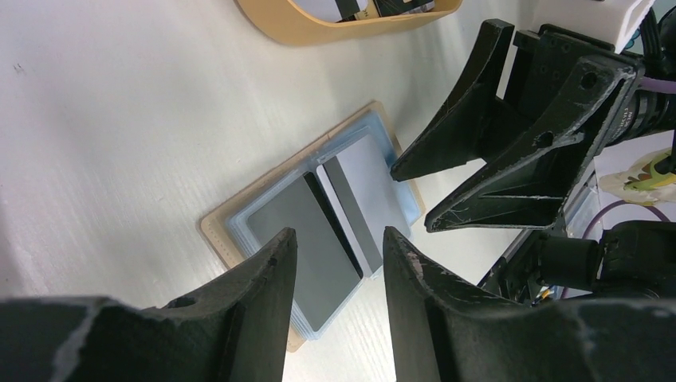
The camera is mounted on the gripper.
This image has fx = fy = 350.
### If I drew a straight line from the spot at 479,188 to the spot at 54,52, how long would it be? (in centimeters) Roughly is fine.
Around 21 centimeters.

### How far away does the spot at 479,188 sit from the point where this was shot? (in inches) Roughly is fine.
It's about 8 inches away.

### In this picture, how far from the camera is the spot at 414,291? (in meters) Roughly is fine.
Roughly 0.08 meters.

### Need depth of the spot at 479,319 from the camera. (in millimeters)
Roughly 43 millimeters from the viewpoint.

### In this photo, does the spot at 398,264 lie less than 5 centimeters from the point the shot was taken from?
Nope

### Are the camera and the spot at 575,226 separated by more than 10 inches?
Yep

